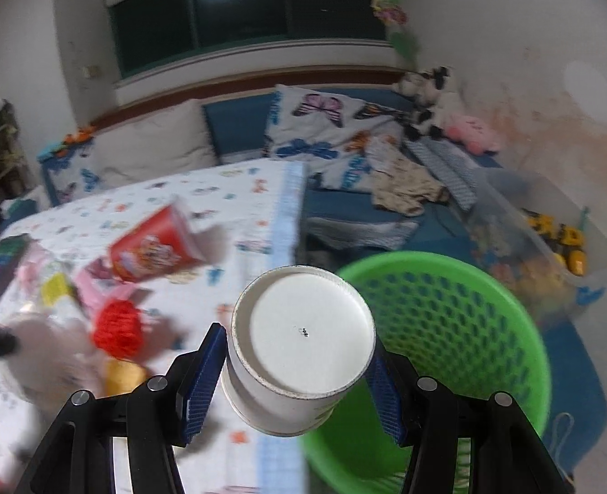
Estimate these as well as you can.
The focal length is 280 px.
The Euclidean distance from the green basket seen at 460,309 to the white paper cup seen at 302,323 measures 287 mm.
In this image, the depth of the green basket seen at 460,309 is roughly 301 mm.
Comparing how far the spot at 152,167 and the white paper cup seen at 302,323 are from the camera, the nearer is the white paper cup seen at 302,323.
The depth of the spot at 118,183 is 1063 mm.
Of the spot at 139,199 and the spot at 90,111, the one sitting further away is the spot at 90,111.
